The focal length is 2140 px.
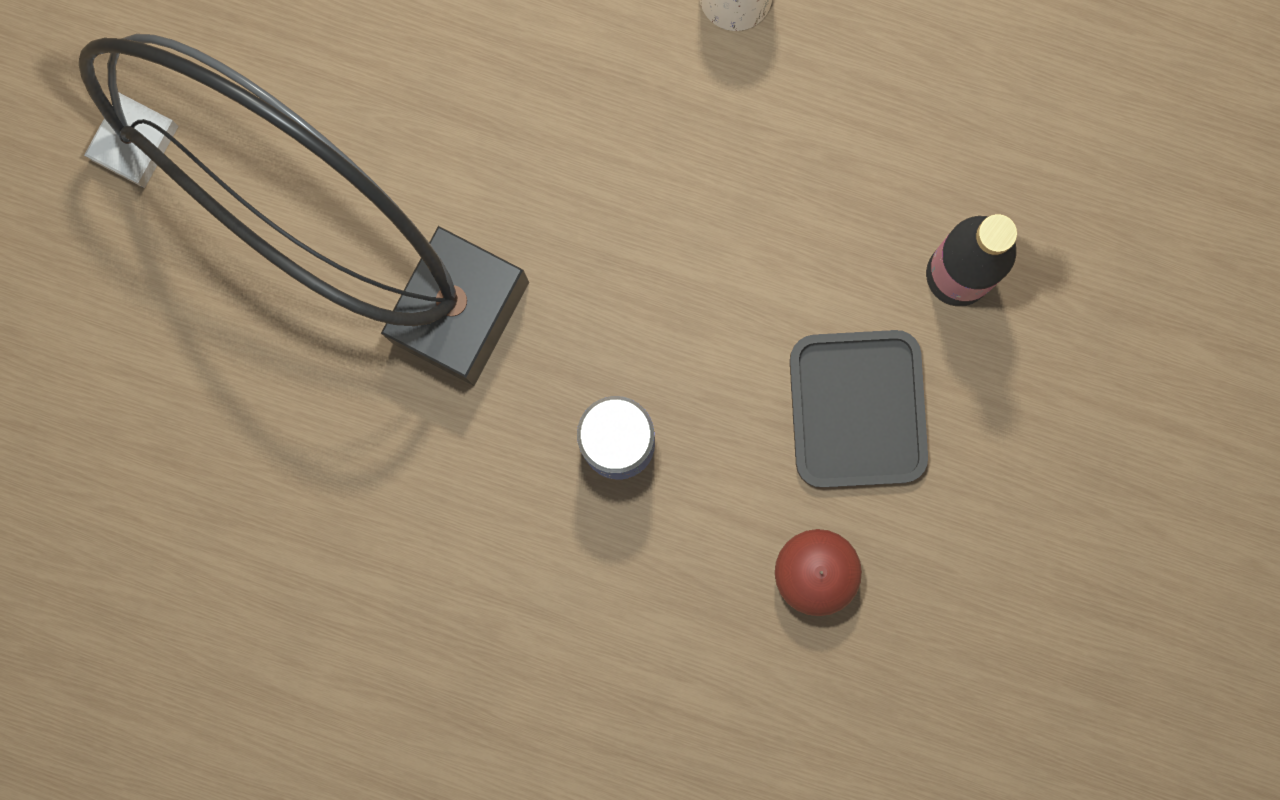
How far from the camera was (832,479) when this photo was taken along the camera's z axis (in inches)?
75.43

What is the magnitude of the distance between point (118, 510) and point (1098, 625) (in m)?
0.890

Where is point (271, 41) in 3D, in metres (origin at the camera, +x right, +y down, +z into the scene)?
(-0.340, -0.331, 1.972)

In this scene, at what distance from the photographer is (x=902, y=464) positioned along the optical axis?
192.8 cm

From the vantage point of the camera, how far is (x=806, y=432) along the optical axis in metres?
1.932

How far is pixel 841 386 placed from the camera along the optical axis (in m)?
1.935

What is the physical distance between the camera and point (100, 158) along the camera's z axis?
1.935 m

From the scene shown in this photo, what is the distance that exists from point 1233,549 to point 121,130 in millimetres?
1062

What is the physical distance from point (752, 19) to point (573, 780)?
2.309 feet

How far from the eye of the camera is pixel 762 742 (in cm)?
191.2

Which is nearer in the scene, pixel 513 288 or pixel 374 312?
pixel 374 312

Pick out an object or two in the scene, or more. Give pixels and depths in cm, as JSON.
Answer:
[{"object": "tray", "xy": [858, 408], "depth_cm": 193.3}]

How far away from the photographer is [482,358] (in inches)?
74.78

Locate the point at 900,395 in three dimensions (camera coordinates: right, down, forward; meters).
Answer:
(0.236, -0.004, 1.934)

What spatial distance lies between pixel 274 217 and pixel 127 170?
0.137 meters

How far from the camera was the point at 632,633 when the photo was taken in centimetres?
192.2
